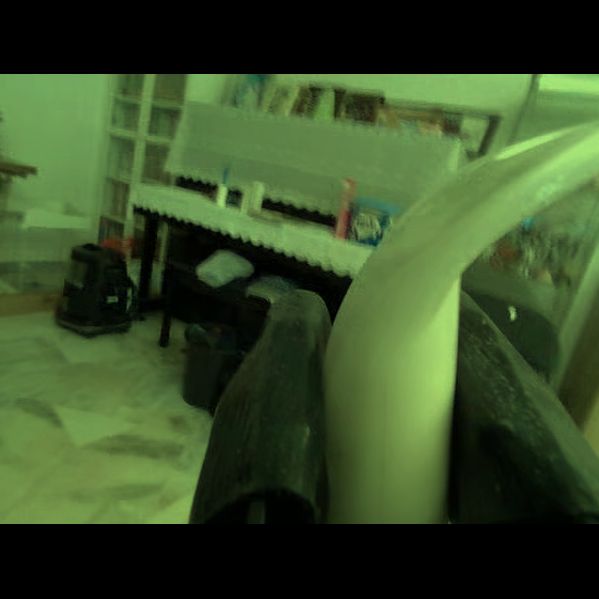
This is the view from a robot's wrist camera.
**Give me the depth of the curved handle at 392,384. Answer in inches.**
~2.4 inches.

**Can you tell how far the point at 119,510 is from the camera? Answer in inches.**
~39.4 inches.

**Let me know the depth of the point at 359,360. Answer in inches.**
~2.5 inches.

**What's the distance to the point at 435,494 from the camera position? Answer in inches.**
~2.5 inches.

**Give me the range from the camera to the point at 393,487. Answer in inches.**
~2.4 inches.

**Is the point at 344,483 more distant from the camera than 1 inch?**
Yes.

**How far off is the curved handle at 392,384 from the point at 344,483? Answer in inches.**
~0.7 inches.

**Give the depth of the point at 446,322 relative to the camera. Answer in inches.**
~2.5 inches.

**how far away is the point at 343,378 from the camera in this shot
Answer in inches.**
~2.6 inches.

